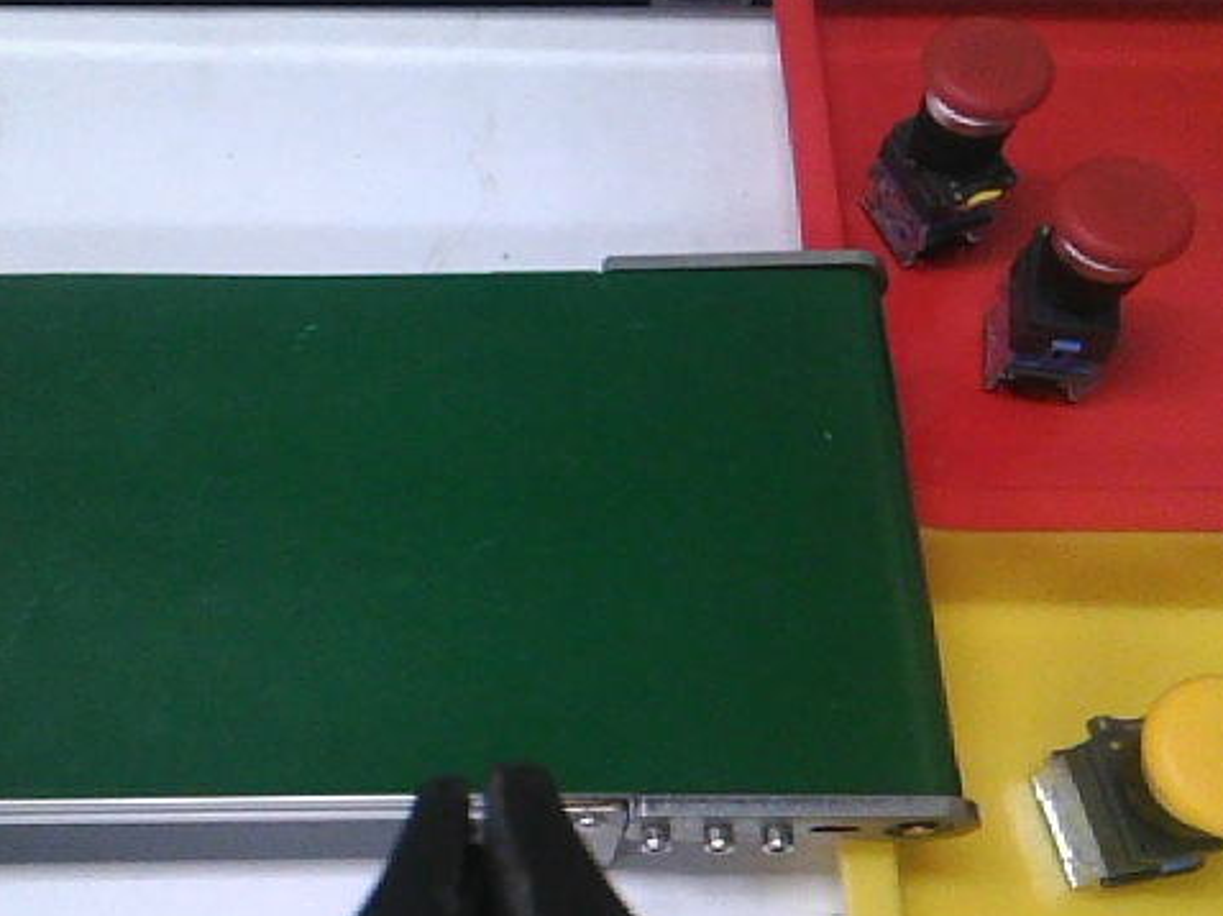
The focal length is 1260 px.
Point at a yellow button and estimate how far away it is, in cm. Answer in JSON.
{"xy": [1219, 735], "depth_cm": 28.7}
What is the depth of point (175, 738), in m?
0.30
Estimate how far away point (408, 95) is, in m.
0.47
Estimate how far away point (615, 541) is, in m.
0.32
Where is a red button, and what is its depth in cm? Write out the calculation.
Position in the image: (986, 65)
Endpoints: (924, 70), (1052, 70)
Size in the image = 1052 − 924 = 128 px
True size ≈ 3.6 cm
Distance = focal length × true size ÷ size in the image = 1260 × 3.6 ÷ 128 = 35.4 cm
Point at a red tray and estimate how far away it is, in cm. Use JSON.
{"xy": [1185, 443], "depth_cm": 40.2}
